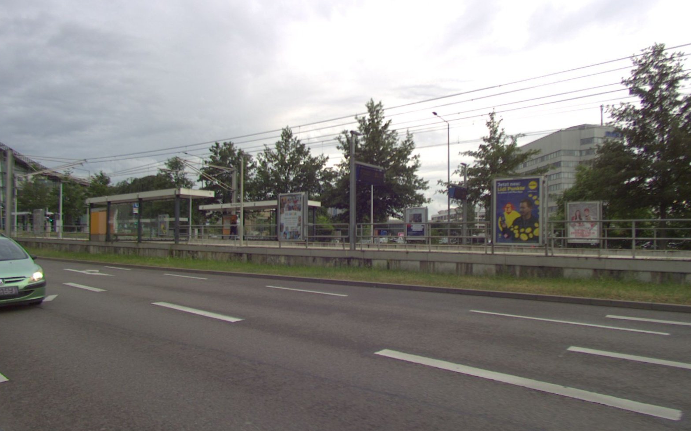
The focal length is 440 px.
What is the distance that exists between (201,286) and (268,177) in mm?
34664

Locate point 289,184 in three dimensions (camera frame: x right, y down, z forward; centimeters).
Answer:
(-590, -319, 4644)

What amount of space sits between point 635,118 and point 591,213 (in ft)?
40.0

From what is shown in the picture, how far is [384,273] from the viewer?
44.4 feet

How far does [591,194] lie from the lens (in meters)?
34.1

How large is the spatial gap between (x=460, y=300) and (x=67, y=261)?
22497 mm

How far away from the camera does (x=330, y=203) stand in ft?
137

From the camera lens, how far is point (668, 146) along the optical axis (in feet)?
87.6

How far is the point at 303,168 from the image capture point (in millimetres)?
46406

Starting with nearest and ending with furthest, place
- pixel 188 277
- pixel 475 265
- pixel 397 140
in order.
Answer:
pixel 475 265
pixel 188 277
pixel 397 140

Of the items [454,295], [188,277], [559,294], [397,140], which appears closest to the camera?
[559,294]

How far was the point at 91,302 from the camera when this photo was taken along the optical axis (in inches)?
381

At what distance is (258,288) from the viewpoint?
11.9m

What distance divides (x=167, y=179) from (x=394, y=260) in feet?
179

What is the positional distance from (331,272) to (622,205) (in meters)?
25.3

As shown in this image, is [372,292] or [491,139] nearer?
[372,292]

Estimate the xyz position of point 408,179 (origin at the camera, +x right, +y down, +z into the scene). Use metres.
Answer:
(5.74, -3.22, 40.32)

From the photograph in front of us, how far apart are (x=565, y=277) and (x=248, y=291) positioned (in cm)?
807

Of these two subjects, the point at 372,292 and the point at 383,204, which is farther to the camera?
the point at 383,204

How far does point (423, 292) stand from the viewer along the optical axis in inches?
422

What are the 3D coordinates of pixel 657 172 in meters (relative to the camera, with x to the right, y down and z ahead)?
(20.44, -2.74, 28.74)

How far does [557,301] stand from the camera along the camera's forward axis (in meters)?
8.91

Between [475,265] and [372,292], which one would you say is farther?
[475,265]
